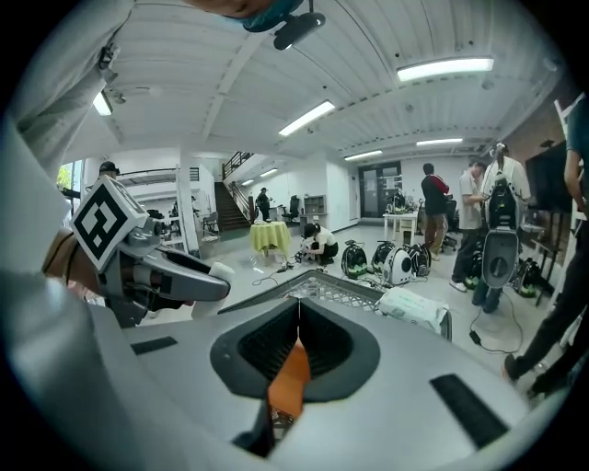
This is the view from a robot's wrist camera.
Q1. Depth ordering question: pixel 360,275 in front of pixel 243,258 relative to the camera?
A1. yes

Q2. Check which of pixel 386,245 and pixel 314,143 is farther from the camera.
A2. pixel 314,143

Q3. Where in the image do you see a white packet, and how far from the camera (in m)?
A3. 413,309, 0.29 m

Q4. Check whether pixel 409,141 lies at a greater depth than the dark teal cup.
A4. not found

